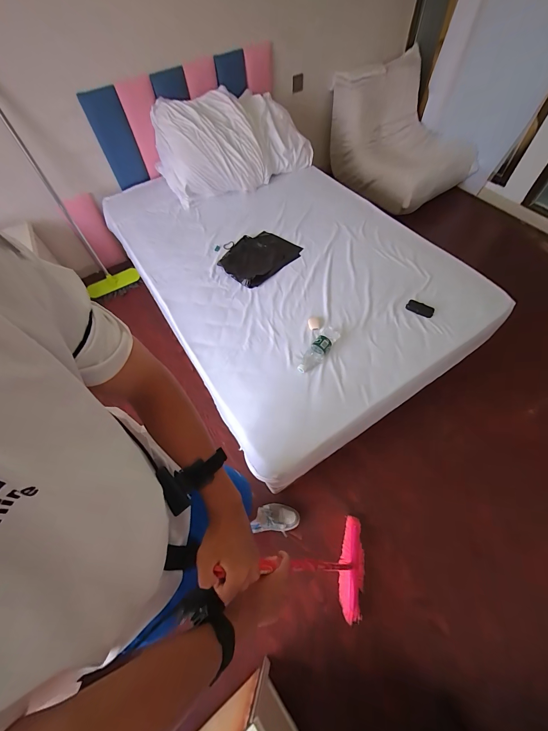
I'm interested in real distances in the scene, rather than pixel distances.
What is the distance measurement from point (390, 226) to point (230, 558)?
1.66 meters

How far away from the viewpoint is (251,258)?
5.051ft

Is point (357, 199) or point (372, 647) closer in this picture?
point (372, 647)

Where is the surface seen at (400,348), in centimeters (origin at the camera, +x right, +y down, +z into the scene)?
(51.3, -6.9, 120.1)

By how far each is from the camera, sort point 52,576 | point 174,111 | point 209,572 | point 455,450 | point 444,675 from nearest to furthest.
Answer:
point 52,576, point 209,572, point 444,675, point 455,450, point 174,111

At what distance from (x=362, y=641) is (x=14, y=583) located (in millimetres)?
1316

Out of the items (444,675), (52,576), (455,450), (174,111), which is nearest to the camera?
(52,576)

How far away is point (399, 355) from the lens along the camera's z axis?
3.908 ft

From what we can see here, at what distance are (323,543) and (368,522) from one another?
210 mm

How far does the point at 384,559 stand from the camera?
1.19 m

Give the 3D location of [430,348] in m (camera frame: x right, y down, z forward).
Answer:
(0.624, -0.066, 1.179)

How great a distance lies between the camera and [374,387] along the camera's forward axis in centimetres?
114.3

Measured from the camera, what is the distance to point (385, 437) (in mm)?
1426

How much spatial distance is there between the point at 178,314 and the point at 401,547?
137.8 centimetres

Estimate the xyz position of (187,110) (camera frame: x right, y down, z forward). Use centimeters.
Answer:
(-52.4, -153.7, 177.9)

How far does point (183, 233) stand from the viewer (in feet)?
5.81

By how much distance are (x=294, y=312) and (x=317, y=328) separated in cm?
14.2

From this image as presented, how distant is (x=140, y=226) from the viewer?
1872 mm

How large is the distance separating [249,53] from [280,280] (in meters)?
1.76

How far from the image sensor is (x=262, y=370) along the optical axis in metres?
1.19

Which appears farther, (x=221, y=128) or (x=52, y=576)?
(x=221, y=128)

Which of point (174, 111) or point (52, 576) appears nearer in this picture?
point (52, 576)

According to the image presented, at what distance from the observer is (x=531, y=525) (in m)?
1.22
